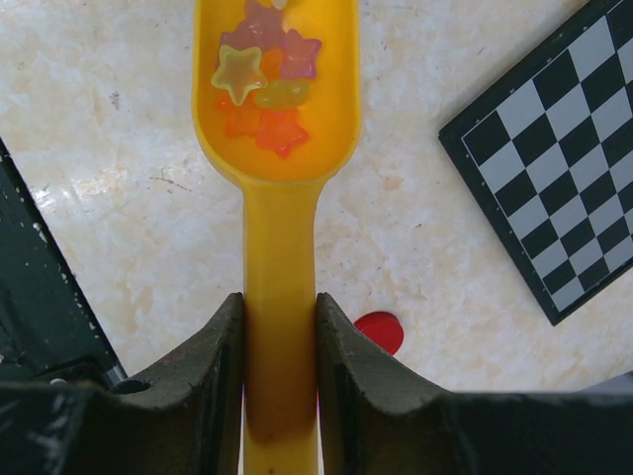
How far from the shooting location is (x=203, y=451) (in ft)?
0.204

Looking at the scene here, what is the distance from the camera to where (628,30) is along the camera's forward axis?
14.12 inches

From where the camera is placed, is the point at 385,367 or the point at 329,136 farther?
the point at 329,136

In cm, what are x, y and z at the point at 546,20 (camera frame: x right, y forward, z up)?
(18.7, 35.5, 17.6)

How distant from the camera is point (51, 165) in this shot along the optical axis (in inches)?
11.38

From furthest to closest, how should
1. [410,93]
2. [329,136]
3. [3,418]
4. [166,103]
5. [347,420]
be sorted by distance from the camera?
[410,93] > [166,103] > [329,136] > [347,420] > [3,418]

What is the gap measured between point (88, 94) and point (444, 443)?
1.018 ft

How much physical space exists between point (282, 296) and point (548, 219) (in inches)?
15.35

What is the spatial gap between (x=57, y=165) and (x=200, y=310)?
16.7 centimetres

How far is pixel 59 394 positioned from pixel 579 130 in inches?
17.87

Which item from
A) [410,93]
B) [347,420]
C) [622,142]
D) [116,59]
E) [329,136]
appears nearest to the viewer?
[347,420]

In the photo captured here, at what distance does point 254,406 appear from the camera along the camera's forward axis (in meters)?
0.123

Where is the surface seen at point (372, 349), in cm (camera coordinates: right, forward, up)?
(1.2, 9.5, -2.5)

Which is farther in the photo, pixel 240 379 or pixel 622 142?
pixel 622 142

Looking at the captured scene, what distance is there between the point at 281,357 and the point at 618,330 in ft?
2.169

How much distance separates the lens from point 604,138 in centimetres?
40.6

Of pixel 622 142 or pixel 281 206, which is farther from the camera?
pixel 622 142

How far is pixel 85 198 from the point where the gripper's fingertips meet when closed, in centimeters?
23.0

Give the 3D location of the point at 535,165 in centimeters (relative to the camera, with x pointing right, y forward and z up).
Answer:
(19.8, 39.7, 6.5)

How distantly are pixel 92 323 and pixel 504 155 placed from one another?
0.385 m

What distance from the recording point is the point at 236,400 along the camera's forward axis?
0.335 feet

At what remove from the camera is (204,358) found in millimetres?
87

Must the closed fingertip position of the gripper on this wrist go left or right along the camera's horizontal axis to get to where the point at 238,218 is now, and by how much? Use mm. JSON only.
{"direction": "left", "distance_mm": 53}

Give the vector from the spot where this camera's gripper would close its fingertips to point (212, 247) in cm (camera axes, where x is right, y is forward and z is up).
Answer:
(-7.7, 21.0, 1.3)

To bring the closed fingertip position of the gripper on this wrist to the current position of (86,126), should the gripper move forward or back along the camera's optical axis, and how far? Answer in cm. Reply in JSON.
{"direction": "forward", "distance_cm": 13.6}

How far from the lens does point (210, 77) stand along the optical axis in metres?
0.133

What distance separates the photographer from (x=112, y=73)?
27.5 centimetres
